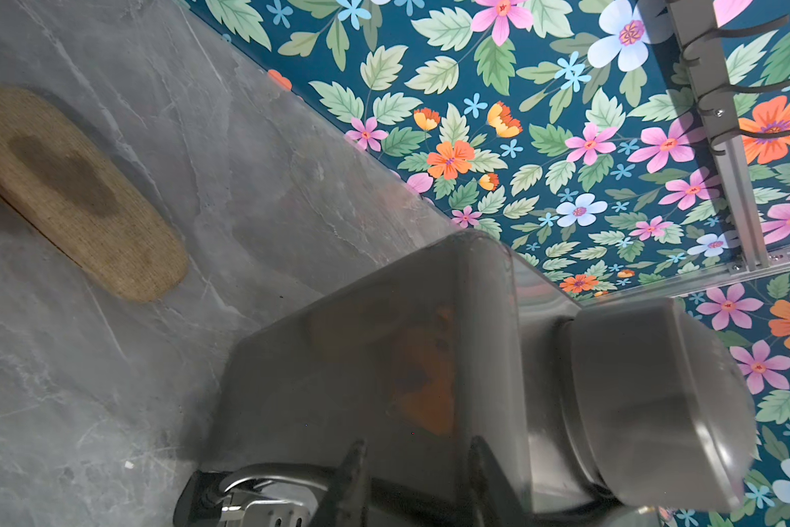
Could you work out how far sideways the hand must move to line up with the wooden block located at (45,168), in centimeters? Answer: Left: 24.8 cm.
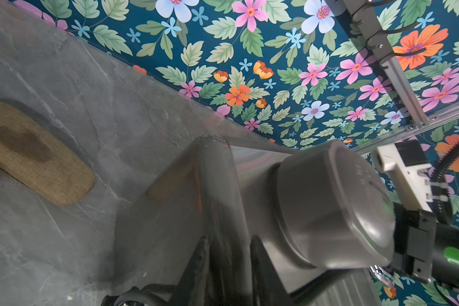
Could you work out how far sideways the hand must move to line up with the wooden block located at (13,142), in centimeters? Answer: Left: 26.6 cm.
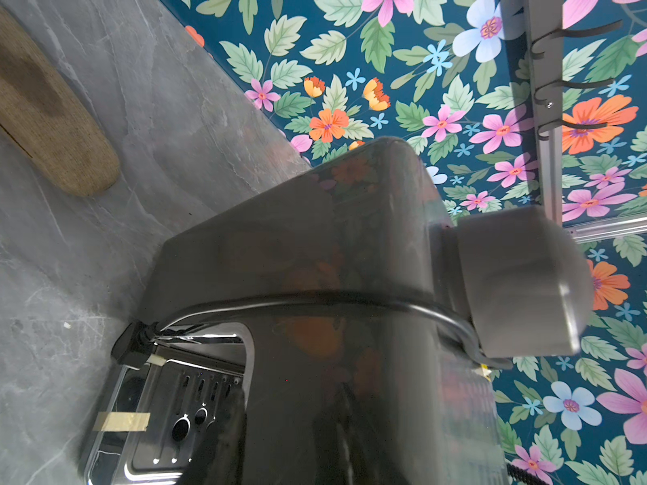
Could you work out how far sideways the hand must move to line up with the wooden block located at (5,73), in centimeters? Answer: Left: 22.0 cm.
